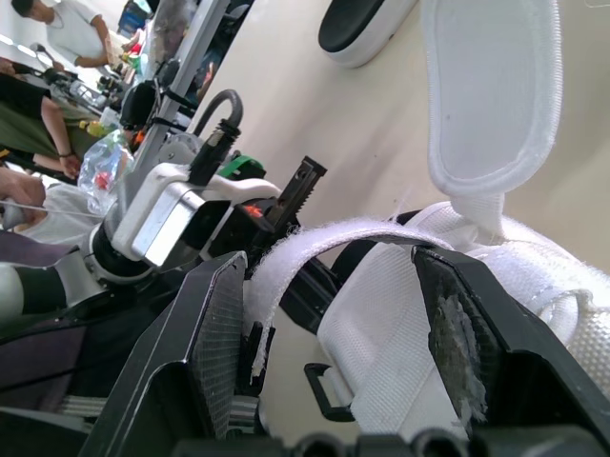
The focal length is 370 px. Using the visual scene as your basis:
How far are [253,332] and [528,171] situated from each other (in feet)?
0.295

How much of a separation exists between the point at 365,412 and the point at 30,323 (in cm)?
31.4

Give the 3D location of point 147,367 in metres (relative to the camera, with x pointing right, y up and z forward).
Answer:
(-0.026, -0.023, 0.061)

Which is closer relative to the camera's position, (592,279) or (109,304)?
(592,279)

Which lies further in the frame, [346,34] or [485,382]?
[346,34]

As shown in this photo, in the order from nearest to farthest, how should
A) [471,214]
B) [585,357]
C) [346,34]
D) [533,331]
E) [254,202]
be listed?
[533,331], [585,357], [471,214], [254,202], [346,34]

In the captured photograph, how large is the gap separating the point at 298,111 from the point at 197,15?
3.320ft

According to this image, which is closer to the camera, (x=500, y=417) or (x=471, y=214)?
(x=500, y=417)

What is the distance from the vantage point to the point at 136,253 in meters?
0.167

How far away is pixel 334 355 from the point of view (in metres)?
0.165

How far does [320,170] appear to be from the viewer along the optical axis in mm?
191

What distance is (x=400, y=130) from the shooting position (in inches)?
9.80

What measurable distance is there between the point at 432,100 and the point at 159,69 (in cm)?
124.8

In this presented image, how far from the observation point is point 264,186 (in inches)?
8.64

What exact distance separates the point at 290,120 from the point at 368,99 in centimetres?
10.9

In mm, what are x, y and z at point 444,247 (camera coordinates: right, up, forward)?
(38, -5, 102)

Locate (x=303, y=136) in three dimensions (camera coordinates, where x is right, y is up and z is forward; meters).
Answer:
(-0.002, 0.087, 0.345)

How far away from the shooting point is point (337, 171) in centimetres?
28.9

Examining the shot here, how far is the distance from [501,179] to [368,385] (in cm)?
8.5

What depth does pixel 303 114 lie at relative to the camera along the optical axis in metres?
0.358

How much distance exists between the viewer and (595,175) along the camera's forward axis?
14.6cm

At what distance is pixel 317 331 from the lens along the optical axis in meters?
0.176

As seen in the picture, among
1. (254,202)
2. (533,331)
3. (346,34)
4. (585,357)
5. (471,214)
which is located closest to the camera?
(533,331)
